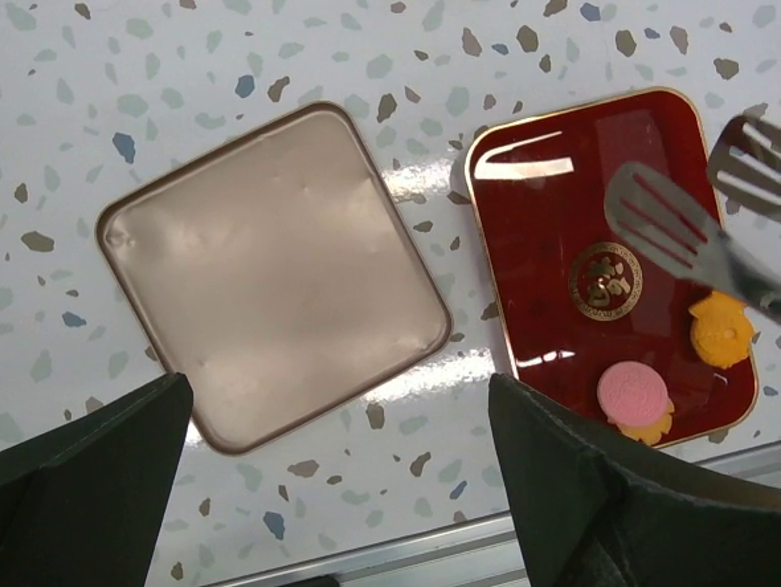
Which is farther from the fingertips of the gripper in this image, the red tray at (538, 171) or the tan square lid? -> the red tray
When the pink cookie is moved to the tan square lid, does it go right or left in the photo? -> left
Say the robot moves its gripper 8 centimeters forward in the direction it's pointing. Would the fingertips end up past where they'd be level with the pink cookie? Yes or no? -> no
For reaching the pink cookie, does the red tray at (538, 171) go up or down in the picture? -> down
